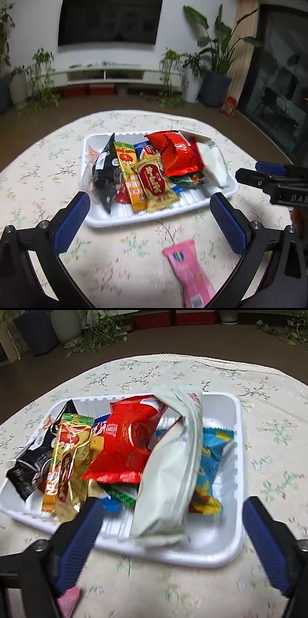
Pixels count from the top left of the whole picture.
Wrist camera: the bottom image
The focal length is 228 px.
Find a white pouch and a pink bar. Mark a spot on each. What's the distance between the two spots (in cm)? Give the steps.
White pouch: pixel (171, 472), depth ≈ 15.4 cm
Pink bar: pixel (67, 602), depth ≈ 14.5 cm
Difference across the image ≈ 14.9 cm
Depth difference = 15.4 - 14.5 = 0.9 cm
Total distance = √(difference across the image² + depth difference²) = √(14.9² + 0.9²) = 14.9 cm
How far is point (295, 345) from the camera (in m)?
1.338
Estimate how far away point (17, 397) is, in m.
1.542
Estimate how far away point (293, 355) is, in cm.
125.0
